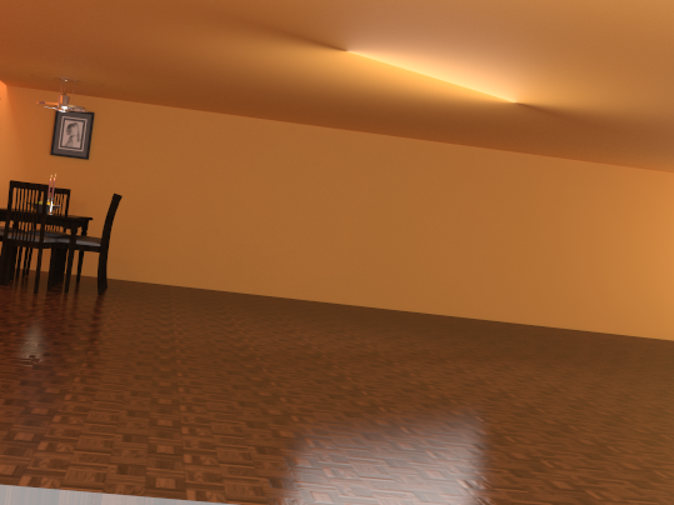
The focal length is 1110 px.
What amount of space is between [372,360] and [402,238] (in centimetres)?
472

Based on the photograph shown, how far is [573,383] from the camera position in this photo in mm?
6538

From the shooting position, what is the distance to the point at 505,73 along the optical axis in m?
6.23

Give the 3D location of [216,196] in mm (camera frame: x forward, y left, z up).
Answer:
(10767, 1169, 543)

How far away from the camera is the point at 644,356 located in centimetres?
904

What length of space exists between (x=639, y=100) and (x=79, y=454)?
4.59 metres

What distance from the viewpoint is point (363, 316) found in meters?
9.68

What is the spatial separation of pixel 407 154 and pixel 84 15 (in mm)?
5530

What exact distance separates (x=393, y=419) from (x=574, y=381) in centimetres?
244

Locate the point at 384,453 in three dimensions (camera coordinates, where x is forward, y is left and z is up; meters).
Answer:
(3.76, -0.16, -0.67)

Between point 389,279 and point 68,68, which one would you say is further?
point 389,279

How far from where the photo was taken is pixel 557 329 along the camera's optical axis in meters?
11.1

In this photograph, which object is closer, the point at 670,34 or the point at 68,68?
the point at 670,34

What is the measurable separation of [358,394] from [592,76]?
7.46 ft

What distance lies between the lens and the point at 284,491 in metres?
3.06

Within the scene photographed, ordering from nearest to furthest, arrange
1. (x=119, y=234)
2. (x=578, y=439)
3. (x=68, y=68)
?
(x=578, y=439) → (x=68, y=68) → (x=119, y=234)

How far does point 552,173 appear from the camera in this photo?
1128cm

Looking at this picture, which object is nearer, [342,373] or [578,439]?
[578,439]

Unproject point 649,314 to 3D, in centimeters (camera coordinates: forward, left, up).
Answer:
(1150, -320, -63)

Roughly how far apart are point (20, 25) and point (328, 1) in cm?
255

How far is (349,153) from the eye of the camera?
35.9 ft

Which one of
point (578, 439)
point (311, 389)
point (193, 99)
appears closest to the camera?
point (578, 439)

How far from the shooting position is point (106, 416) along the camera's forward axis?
3795 mm
